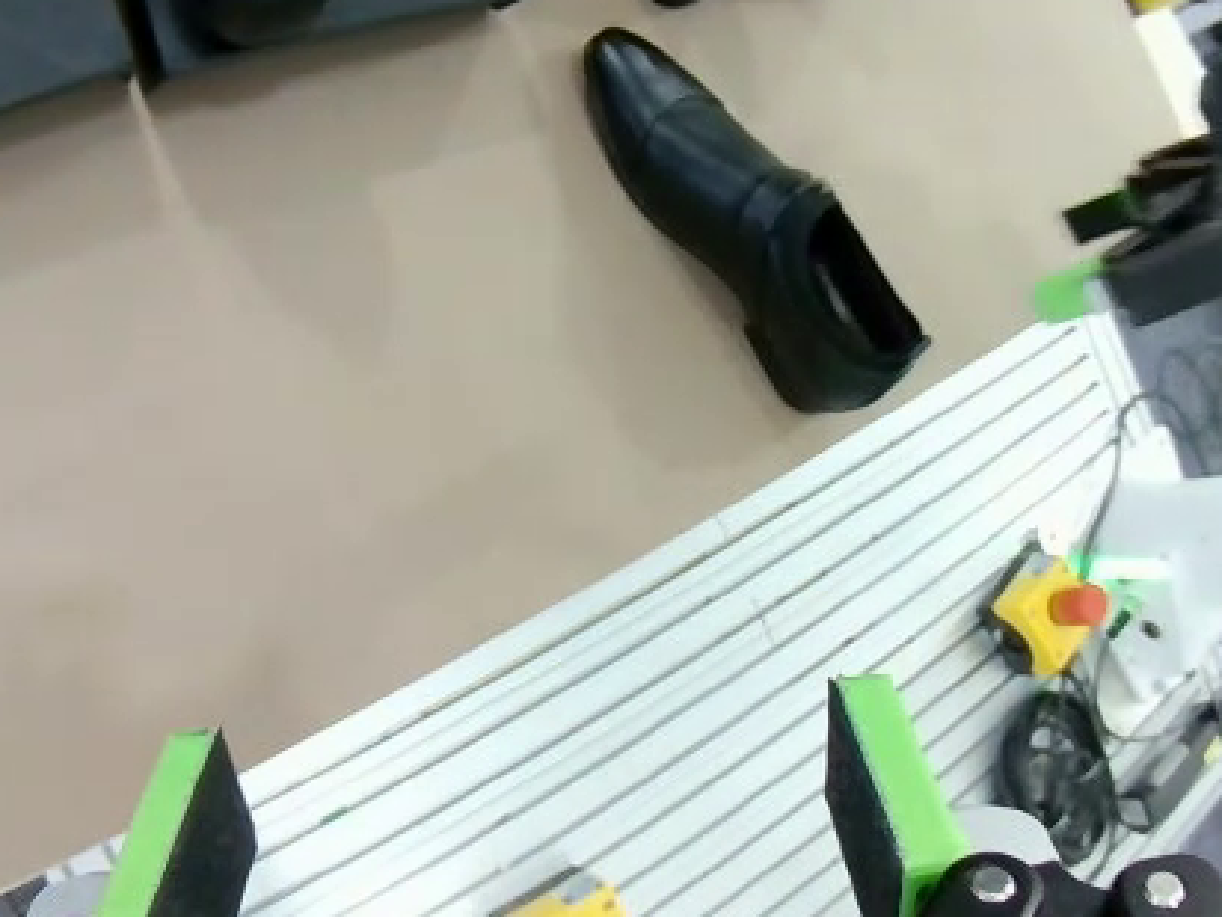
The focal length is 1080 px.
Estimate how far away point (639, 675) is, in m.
0.749
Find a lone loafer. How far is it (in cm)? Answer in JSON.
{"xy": [754, 229], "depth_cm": 58.1}
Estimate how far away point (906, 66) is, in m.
0.749
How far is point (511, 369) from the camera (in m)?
0.598
